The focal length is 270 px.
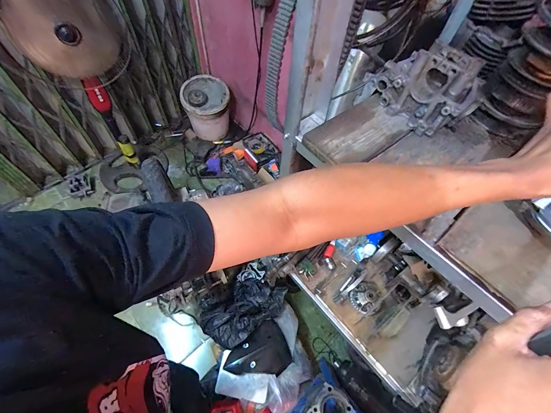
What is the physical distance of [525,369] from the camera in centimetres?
20.5

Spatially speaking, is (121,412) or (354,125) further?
(354,125)

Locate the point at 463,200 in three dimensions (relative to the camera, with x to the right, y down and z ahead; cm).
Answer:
(19.7, -0.7, 28.4)

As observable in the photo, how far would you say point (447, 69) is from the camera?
44.2cm

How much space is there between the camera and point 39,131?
1520mm

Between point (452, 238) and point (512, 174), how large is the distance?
126 millimetres

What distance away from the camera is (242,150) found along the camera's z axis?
5.695ft

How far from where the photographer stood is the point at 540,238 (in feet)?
1.273

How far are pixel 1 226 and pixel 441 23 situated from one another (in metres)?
0.925

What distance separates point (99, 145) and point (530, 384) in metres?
2.110

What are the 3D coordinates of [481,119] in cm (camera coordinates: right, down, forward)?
(40.2, -17.0, 52.9)

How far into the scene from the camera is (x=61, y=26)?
3.258 ft

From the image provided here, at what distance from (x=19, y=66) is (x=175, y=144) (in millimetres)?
835

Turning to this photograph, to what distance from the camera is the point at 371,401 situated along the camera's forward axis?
1.062m

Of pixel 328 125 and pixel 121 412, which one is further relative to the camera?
pixel 328 125

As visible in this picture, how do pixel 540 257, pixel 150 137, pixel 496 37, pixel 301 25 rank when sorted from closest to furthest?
pixel 301 25 → pixel 540 257 → pixel 496 37 → pixel 150 137

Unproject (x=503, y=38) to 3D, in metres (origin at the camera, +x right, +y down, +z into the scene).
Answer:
(0.456, -0.335, 0.541)

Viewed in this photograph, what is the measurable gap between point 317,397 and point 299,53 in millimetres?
806

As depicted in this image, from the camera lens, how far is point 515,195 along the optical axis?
28.8 centimetres

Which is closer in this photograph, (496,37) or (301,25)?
(301,25)

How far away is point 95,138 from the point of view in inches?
66.77

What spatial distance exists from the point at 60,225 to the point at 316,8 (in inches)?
13.38

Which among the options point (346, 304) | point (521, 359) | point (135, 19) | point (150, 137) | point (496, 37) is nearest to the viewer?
point (521, 359)
